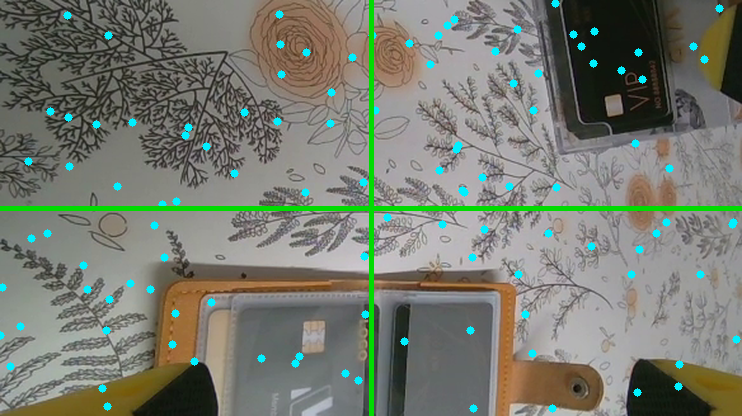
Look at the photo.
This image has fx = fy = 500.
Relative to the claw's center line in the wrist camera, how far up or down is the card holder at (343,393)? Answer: The card holder at (343,393) is 6.9 centimeters down.
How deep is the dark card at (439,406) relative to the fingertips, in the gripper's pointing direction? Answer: 7.9 centimeters more.
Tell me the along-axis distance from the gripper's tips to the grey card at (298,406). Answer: 5.2 centimeters more.
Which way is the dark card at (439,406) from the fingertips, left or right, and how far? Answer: Close to 1.0 centimeters to the right.
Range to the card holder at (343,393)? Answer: Around 17.9 centimeters.
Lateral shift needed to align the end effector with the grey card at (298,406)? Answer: Approximately 4.0 centimeters to the left.
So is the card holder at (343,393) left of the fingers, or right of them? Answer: Left, as far as I can tell.
